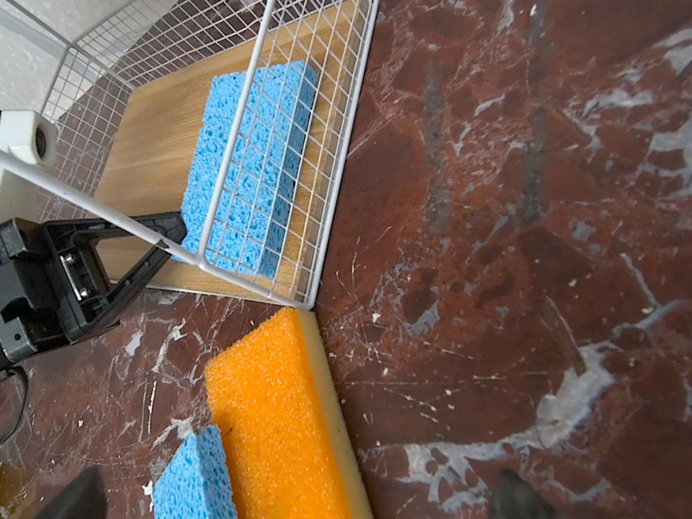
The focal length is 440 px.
pixel (105, 419) camera distance: 319 mm.
pixel (487, 163) ↔ pixel (666, 14) distance: 84 mm.
farther one between pixel (670, 283) and pixel (487, 163): Pixel (487, 163).
distance from pixel (240, 359) to pixel (670, 283): 186 mm.
estimated 3D distance, pixel (587, 413) to pixel (105, 419): 311 mm.
